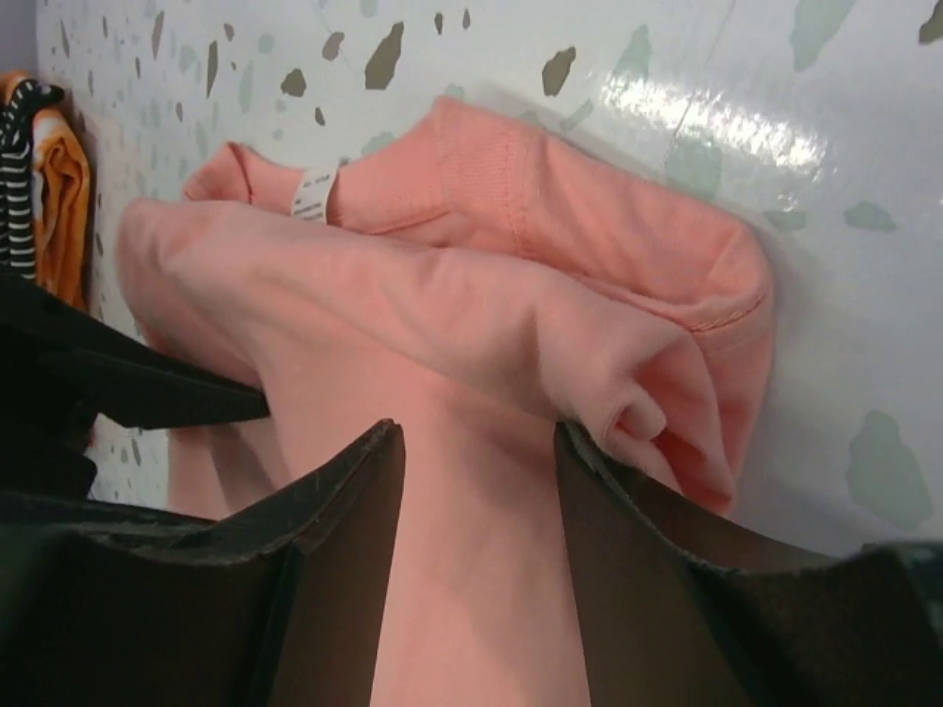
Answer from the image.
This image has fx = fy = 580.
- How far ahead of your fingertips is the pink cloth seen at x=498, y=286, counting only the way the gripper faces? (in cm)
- 2.0 cm.
